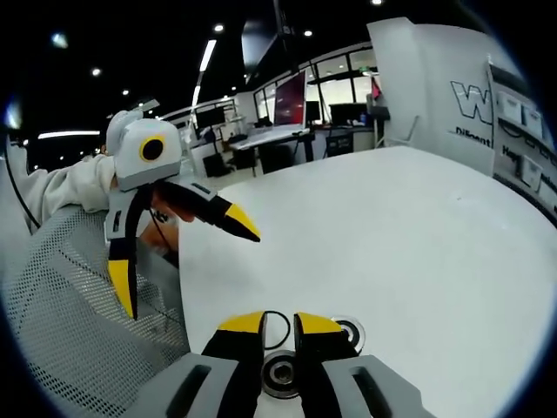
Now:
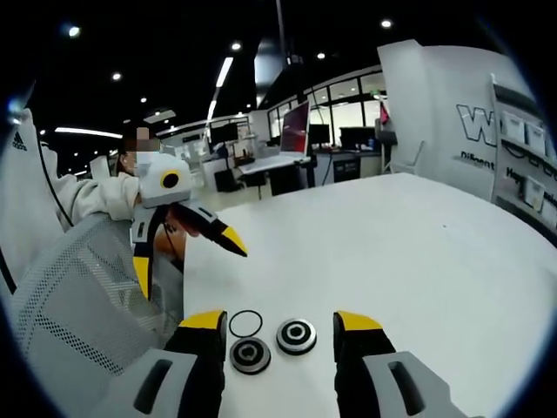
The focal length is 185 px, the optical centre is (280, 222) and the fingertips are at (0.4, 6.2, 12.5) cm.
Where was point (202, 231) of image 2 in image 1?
[199, 213]
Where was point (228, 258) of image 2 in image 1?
[231, 245]
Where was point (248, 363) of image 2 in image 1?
[285, 387]
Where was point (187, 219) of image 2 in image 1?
[178, 200]
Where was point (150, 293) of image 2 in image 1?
[136, 304]
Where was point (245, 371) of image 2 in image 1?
[280, 396]
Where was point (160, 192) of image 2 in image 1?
[140, 167]
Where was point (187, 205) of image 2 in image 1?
[177, 181]
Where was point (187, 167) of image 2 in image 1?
[175, 131]
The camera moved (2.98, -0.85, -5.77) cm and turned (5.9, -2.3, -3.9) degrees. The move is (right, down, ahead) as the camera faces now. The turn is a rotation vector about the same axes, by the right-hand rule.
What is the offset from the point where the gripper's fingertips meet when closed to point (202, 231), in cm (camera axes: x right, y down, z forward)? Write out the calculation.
Same point in image 1: (199, 213)
Lens distortion: small
Corrected for the turn = (199, 213) rotated by (-5.9, 2.3, 3.9) degrees = (208, 227)
Disparity in x = 208 - 202 = 6 px, too small to triangulate
Estimated depth ~ 25.4 cm
Right of the camera ~ -11.5 cm
Down from the camera ~ 1.2 cm
From the fingertips = (right, down, depth) - fingertips = (-11.5, 1.2, 25.4) - (0.4, 6.2, 12.5) = (-11.9, -5.0, 12.9) cm
Between the fingers? no
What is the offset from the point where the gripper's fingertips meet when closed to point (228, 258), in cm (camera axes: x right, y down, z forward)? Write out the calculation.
Same point in image 1: (231, 245)
Lens distortion: small
Corrected for the turn = (231, 245) rotated by (-5.9, 2.3, 3.9) degrees = (236, 261)
Disparity in x = 236 - 228 = 8 px, too small to triangulate
Estimated depth ~ 33.6 cm
Right of the camera ~ -9.9 cm
Down from the camera ~ 6.7 cm
From the fingertips = (right, down, depth) - fingertips = (-9.9, 6.7, 33.6) - (0.4, 6.2, 12.5) = (-10.3, 0.5, 21.1) cm
Between the fingers? no
